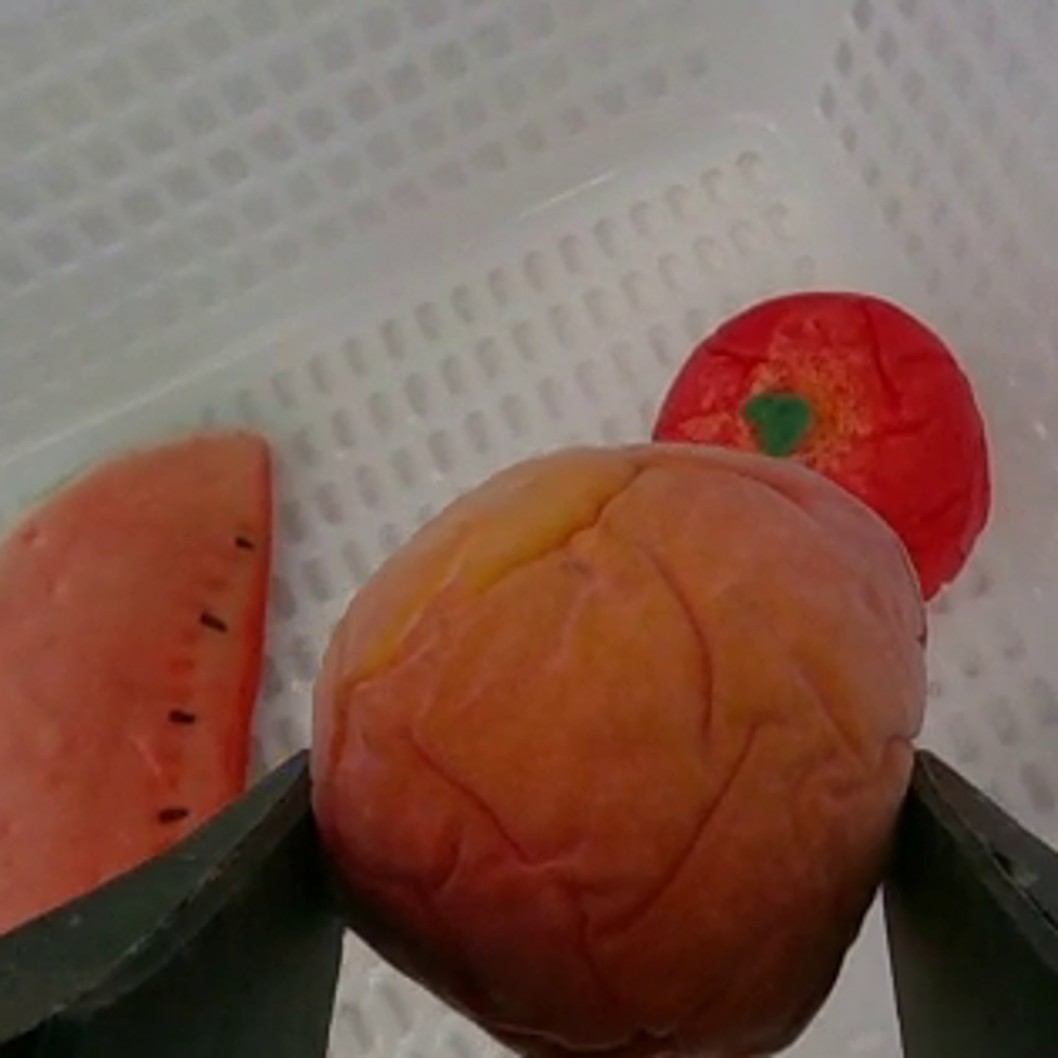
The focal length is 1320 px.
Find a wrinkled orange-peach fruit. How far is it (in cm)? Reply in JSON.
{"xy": [602, 740], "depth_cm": 11.2}
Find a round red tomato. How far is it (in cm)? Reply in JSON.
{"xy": [848, 404], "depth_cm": 22.4}
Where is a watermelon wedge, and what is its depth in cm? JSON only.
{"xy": [82, 683], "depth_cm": 26.1}
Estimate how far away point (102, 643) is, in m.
0.264
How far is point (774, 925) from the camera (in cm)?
11.5
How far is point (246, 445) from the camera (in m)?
0.290
